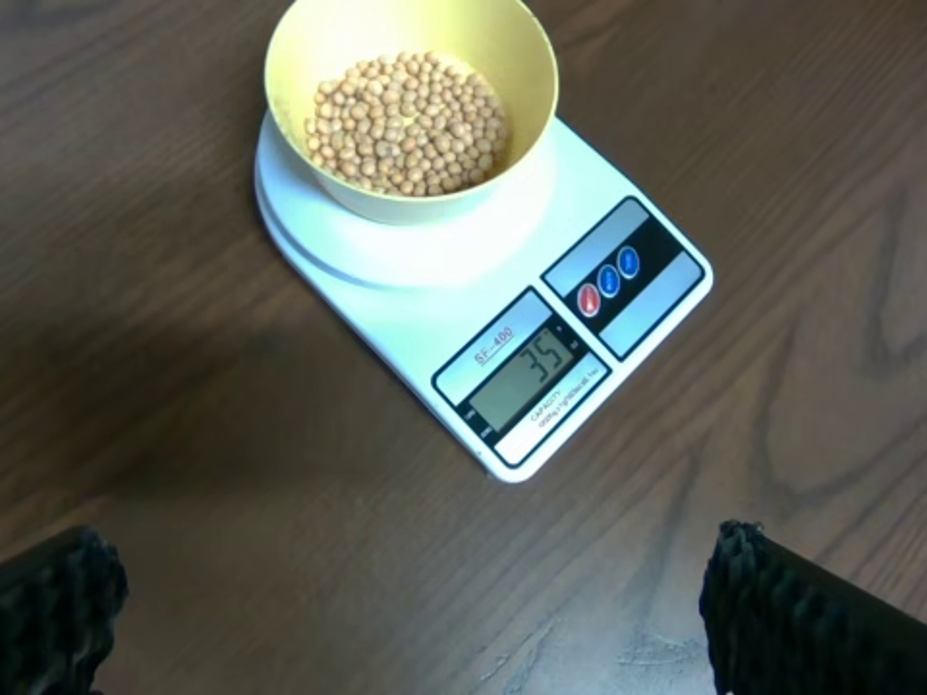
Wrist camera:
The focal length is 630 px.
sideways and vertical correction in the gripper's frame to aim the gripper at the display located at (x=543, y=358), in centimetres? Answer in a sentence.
In the end effector's frame, pointing the fingers straight at the display located at (x=543, y=358) calls for a shift of 5.8 cm right and 5.9 cm down.
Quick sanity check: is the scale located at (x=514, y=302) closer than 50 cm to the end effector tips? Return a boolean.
true
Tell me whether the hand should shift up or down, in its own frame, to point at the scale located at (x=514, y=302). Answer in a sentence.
In the gripper frame, pointing straight at the scale located at (x=514, y=302) requires the gripper to move down.
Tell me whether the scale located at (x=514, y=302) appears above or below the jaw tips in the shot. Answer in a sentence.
The scale located at (x=514, y=302) appears above the jaw tips in the shot.
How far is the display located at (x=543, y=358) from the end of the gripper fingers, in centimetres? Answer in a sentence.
The display located at (x=543, y=358) sits 20.3 cm from the gripper's fingertips.
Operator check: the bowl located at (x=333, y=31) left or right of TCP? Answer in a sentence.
The lateral correction needed for the bowl located at (x=333, y=31) is to the left.
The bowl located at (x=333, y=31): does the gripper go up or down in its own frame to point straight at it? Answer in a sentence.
For pointing at the bowl located at (x=333, y=31), the required vertical shift in the tool frame is up.
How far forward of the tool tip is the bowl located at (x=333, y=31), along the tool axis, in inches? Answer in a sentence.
The axial distance from the jaws to the bowl located at (x=333, y=31) is 9.3 in.
